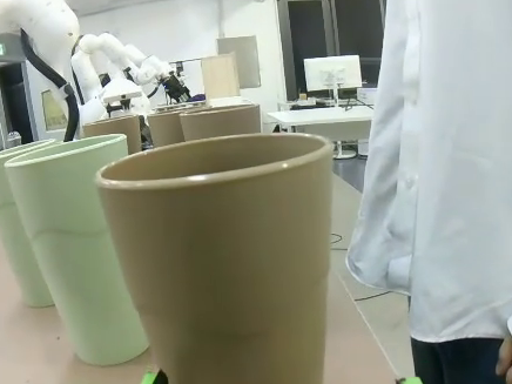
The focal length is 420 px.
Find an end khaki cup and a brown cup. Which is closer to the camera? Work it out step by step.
End khaki cup: at (219, 221), depth ≈ 11.6 cm
Brown cup: at (236, 119), depth ≈ 41.1 cm
Comparison: 11.6 < 41.1
Closer to the camera: end khaki cup
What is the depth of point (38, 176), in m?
0.235
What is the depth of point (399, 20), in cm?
42.9
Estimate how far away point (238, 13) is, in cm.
504.3
